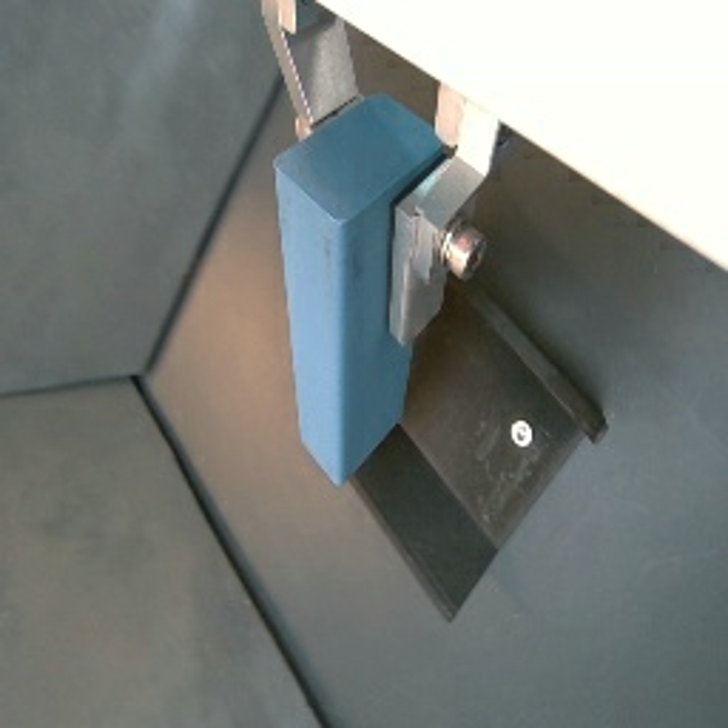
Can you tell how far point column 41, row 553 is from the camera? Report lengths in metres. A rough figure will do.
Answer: 0.31
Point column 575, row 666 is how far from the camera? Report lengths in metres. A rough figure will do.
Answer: 0.23
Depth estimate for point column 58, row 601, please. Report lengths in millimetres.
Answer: 302
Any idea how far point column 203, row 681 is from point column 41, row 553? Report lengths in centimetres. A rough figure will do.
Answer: 14
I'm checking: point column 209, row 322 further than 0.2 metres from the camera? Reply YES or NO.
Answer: YES
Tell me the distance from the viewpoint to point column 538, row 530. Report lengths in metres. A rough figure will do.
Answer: 0.23
